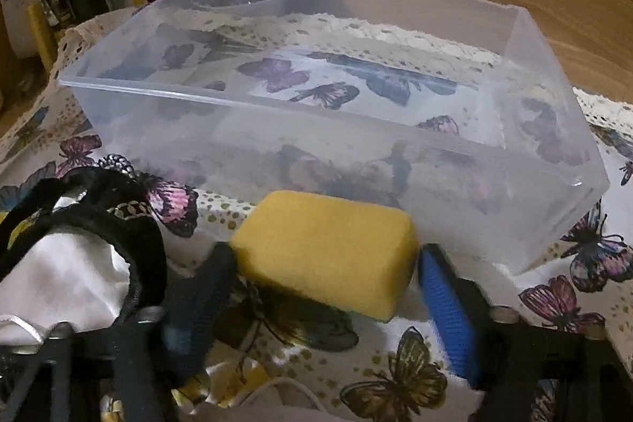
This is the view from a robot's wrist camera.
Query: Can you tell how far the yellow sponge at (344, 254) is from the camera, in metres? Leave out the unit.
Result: 0.099
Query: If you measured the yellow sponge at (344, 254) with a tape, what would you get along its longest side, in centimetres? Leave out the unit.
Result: 6.0
